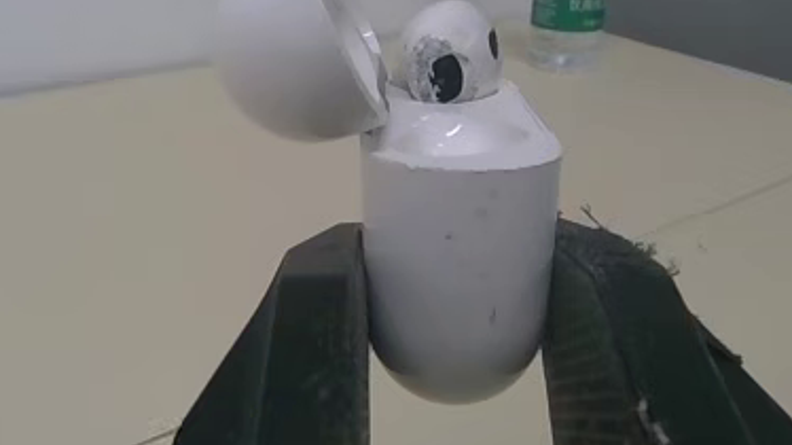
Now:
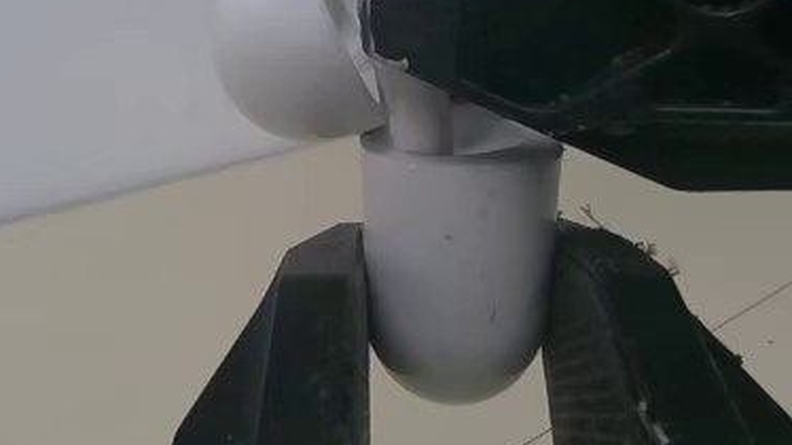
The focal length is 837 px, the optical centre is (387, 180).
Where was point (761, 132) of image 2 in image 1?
moved
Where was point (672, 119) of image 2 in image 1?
moved
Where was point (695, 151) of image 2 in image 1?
moved
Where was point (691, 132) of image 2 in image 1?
moved
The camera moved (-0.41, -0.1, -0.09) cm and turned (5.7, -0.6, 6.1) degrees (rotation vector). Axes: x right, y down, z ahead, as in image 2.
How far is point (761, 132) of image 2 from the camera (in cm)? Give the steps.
Same point in image 1: it moved, so can't triangulate
Depth by eye ~ 7.0 cm
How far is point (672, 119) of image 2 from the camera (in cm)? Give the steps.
Same point in image 1: it moved, so can't triangulate
Depth by eye ~ 7.5 cm
